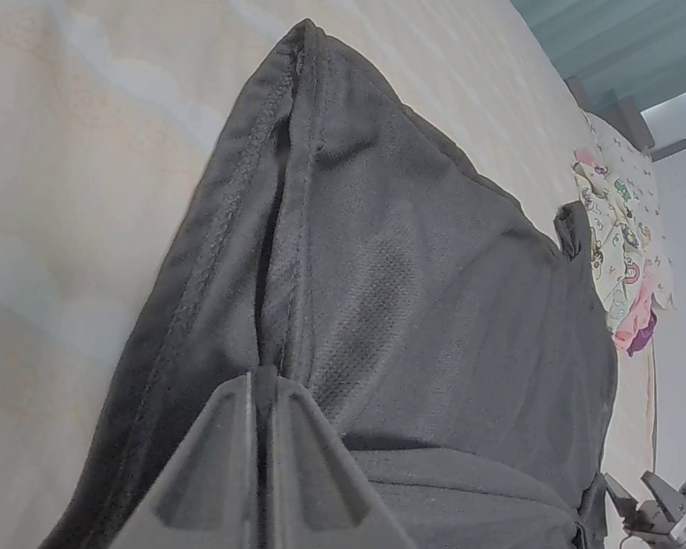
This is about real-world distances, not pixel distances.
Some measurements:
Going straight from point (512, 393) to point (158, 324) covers 22.4 centimetres.
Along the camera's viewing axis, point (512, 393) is 23.6 centimetres out.
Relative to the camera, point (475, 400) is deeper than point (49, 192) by 12.4 centimetres.
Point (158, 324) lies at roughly 9.4 centimetres from the camera.
